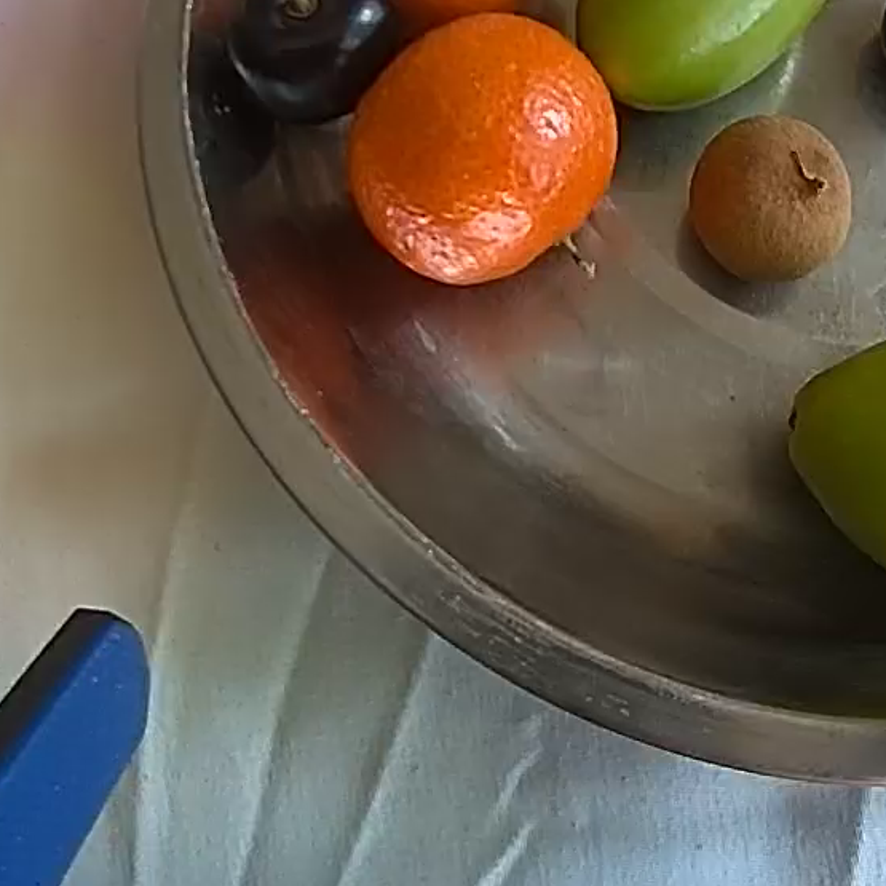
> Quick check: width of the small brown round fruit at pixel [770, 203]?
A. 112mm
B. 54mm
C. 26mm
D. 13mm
C.
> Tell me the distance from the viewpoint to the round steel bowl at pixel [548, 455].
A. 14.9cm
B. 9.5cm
A.
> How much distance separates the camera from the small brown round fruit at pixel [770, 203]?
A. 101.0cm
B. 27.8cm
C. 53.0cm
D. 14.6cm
D.
